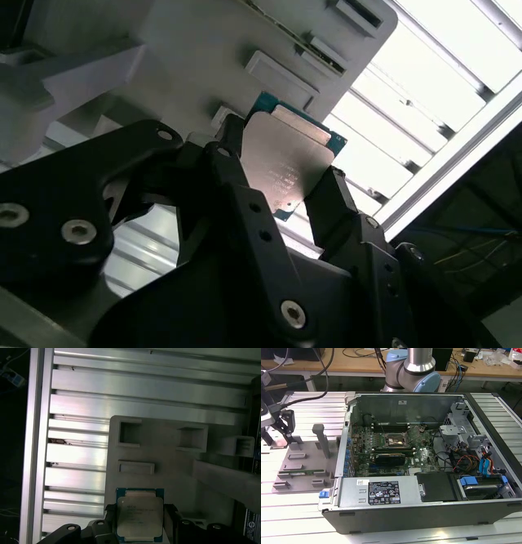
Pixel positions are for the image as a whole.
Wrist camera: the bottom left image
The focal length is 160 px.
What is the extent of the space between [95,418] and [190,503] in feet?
0.689

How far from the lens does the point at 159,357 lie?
10.23 inches

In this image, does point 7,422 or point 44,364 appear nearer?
point 44,364

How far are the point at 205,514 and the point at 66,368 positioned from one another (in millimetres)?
333

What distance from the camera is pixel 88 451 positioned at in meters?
0.264

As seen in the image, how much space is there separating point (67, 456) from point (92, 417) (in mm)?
76

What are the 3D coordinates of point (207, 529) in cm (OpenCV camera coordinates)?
(4.9, 5.2, 10.3)

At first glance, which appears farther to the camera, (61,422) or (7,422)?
(7,422)

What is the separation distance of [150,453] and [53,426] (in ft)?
0.536

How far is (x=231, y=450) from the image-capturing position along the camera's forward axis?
0.743 ft

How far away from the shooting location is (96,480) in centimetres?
26.7

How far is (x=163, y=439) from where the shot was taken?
0.851 ft

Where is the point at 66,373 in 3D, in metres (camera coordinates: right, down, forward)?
(-0.103, -0.119, 0.257)

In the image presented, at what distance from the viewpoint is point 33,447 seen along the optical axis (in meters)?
0.262

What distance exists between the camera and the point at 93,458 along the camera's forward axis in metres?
0.265

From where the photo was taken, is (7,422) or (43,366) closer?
(43,366)

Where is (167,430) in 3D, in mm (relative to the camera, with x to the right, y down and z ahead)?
(60, -27, 259)

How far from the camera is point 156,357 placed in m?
0.260

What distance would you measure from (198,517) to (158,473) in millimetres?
97

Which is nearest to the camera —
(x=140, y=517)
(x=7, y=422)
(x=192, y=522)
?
(x=192, y=522)

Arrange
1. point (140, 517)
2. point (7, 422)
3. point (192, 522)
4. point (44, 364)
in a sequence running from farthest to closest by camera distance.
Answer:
1. point (7, 422)
2. point (44, 364)
3. point (140, 517)
4. point (192, 522)

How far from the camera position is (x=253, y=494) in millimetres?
130

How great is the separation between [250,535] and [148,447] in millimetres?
218
